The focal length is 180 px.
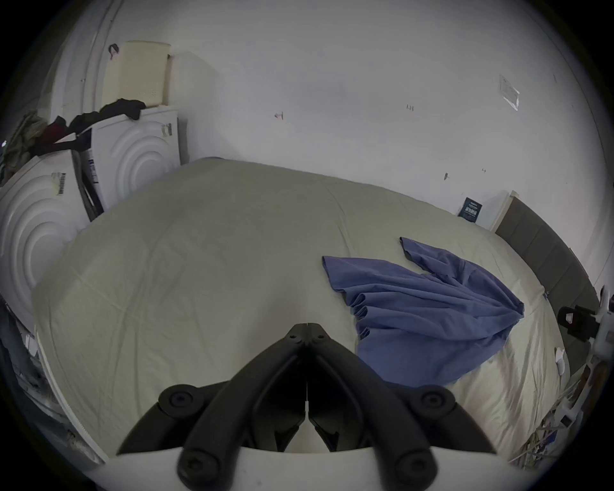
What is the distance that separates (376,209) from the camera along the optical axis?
23.86 inches

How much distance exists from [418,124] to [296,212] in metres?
0.82

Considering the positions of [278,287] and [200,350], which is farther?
[278,287]

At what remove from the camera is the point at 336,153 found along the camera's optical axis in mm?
860

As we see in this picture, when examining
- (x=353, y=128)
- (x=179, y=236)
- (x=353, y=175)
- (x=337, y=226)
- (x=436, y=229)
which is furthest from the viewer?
(x=353, y=175)

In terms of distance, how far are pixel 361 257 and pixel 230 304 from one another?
27.7 centimetres

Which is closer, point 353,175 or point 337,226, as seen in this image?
point 337,226

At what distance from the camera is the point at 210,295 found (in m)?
0.26

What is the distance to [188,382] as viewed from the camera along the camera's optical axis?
152 millimetres

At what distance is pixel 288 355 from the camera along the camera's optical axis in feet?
0.24

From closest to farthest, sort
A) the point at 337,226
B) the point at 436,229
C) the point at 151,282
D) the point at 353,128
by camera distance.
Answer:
the point at 151,282 → the point at 337,226 → the point at 436,229 → the point at 353,128

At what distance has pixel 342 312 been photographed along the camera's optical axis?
0.901 ft

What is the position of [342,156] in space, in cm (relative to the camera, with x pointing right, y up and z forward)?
(18.6, 47.0, 86.3)

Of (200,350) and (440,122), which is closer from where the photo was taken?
(200,350)

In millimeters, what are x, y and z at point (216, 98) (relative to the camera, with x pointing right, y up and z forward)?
(-518, 844, 729)

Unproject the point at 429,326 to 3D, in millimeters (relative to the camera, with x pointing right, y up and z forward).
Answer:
(205, -135, 241)

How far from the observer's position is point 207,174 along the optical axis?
2.136ft

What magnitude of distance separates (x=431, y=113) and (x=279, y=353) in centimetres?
112.3

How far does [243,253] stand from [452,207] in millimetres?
1210

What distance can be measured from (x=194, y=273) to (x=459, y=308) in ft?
1.73

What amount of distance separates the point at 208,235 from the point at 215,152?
87.2cm

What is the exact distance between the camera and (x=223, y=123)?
82.4 centimetres

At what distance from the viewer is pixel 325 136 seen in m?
0.82
